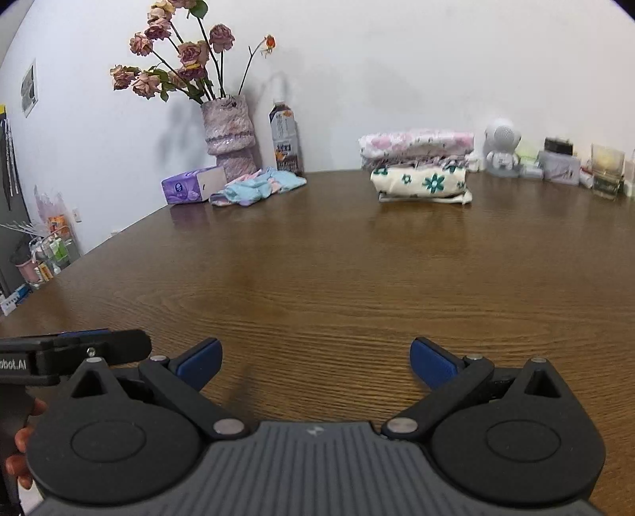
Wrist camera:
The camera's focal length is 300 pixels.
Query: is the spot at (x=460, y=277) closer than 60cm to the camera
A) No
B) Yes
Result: B
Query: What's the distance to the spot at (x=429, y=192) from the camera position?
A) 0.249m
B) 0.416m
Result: B
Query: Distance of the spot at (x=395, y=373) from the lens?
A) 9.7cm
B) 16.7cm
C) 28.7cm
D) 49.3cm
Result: B
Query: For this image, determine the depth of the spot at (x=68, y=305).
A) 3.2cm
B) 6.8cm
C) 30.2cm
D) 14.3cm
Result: C
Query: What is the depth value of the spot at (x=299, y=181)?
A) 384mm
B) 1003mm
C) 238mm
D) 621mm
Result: D
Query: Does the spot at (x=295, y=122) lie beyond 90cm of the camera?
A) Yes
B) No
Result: B
